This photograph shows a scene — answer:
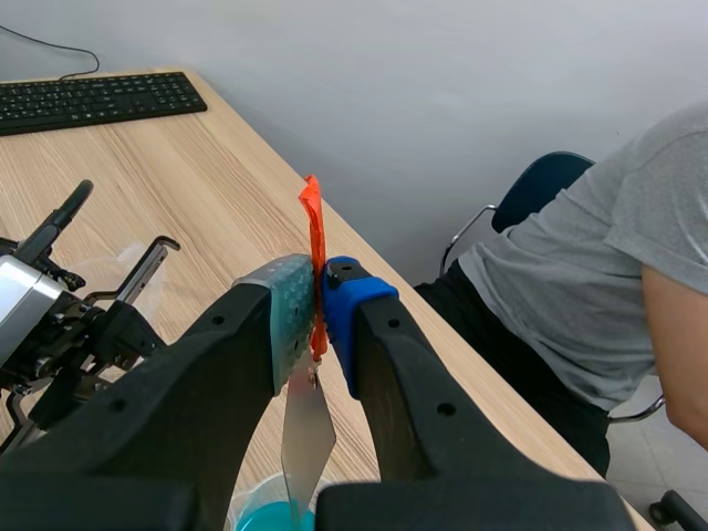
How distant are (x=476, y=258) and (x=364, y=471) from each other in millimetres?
535

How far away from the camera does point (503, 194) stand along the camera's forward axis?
1.04 meters

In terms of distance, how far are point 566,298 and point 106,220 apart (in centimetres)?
68.9

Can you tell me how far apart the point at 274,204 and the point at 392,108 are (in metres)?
0.39

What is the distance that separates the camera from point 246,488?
389 mm

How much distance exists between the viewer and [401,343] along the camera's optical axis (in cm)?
8.2

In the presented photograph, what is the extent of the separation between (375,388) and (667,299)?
57.3 centimetres

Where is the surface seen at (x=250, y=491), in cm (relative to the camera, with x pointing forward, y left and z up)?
(38.6, 9.9, -20.6)

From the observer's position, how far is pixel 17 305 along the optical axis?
0.17 m

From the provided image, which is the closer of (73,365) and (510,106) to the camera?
(73,365)

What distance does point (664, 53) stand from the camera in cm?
79.4

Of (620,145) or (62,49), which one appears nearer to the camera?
(62,49)

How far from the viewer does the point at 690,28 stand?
76.2cm

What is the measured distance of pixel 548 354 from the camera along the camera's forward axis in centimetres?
74.0

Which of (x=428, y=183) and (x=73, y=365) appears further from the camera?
(x=428, y=183)

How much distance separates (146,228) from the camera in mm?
562

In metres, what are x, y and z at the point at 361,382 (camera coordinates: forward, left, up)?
(0.102, 0.000, -0.028)

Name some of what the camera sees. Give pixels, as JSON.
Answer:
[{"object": "orange strap", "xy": [312, 227]}, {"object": "plate", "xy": [308, 437]}, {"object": "beaker", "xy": [267, 514]}]
